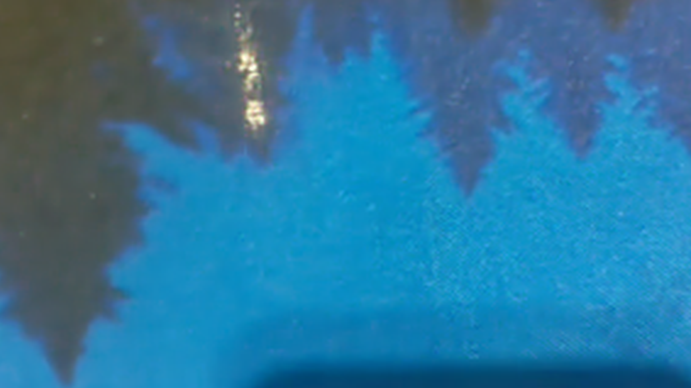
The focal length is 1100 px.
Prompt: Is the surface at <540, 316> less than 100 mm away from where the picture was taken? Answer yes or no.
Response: No.

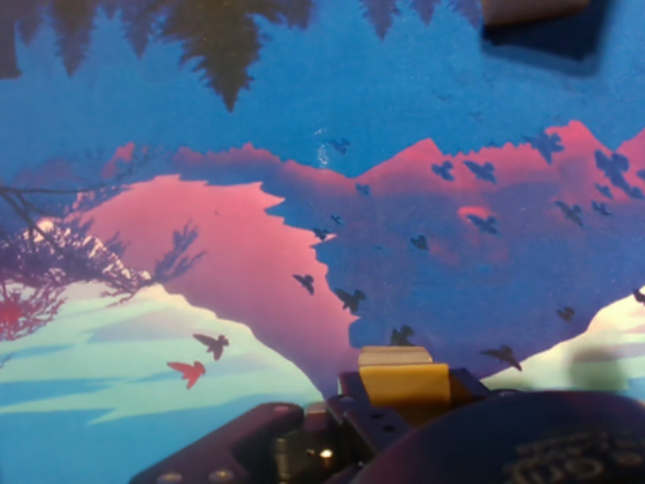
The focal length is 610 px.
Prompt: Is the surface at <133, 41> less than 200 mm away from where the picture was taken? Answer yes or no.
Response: No.

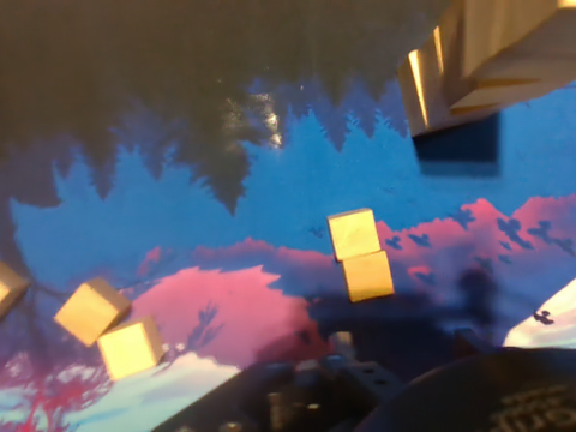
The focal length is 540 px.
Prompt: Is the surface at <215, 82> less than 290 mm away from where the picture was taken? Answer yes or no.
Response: No.

